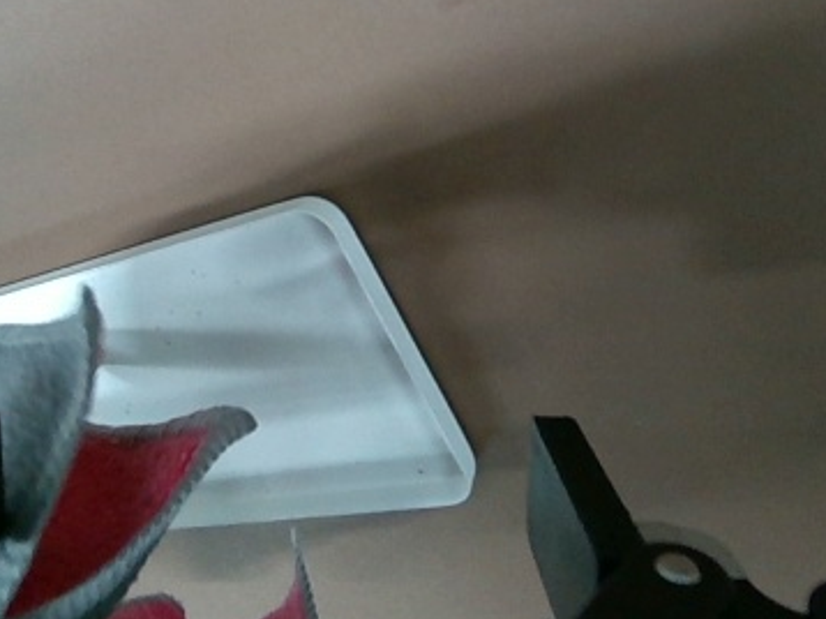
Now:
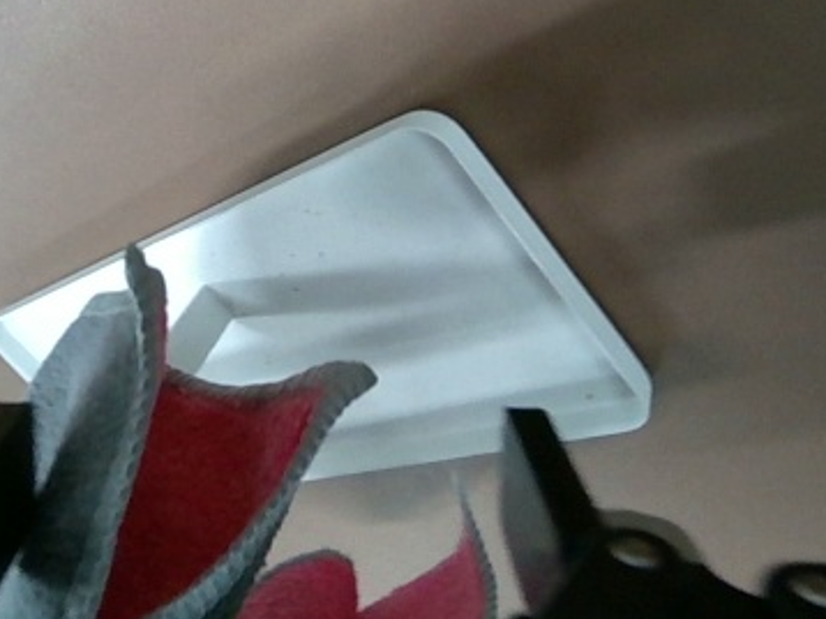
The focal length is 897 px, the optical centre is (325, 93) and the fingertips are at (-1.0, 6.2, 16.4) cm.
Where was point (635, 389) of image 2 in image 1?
[462, 467]
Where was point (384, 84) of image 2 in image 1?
[284, 169]
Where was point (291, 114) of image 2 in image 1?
[194, 182]
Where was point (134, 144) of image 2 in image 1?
[38, 188]
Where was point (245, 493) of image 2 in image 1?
[118, 519]
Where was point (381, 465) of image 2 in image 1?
[223, 520]
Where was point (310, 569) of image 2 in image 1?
[145, 611]
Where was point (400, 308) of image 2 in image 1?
[262, 371]
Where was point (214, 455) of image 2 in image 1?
[87, 486]
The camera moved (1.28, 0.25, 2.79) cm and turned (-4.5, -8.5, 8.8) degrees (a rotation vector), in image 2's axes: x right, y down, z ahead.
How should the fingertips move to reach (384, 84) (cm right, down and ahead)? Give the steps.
Same point in image 1: (284, 169)
Lens distortion: small
Corrected for the turn = (284, 169) rotated by (4.5, 8.5, -8.8) degrees = (424, 94)
Parallax in x = 424 - 384 = 40 px
Pixels from centre = 424 - 325 = 99 px
Depth = (focal length * move right - pixels from centre * move ahead) / parallax = (897 * 1.28 - 99 * 2.79) / 40 = (1148.16 - 276.21) / 40 = 871.95 / 40 = 21.8 cm
Right of the camera = (x - centre x) * depth / focal length = (384 - 325) * 21.8 / 897 = 1.4 cm
Down from the camera = (y - centre y) * depth / focal length = (84 - 93) * 21.8 / 897 = -0.2 cm
From the fingertips = (right, down, depth) - fingertips = (1.4, -0.2, 21.8) - (-1.0, 6.2, 16.4) = (2.4, -6.4, 5.4) cm
Is that point where the fingertips would close? no
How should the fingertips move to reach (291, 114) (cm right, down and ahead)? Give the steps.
Same point in image 1: (194, 182)
Lens distortion: small
Corrected for the turn = (194, 182) rotated by (4.5, 8.5, -8.8) degrees = (337, 119)
Parallax in x = 337 - 291 = 46 px
Pixels from centre = 337 - 325 = 12 px
Depth = (focal length * move right - pixels from centre * move ahead) / parallax = (897 * 1.28 - 12 * 2.79) / 46 = (1148.16 - 33.48) / 46 = 1114.68 / 46 = 24.2 cm
Right of the camera = (x - centre x) * depth / focal length = (291 - 325) * 24.2 / 897 = -0.9 cm
Down from the camera = (y - centre y) * depth / focal length = (114 - 93) * 24.2 / 897 = 0.6 cm
From the fingertips = (right, down, depth) - fingertips = (-0.9, 0.6, 24.2) - (-1.0, 6.2, 16.4) = (0.1, -5.6, 7.8) cm
Is that point where the fingertips would close? no
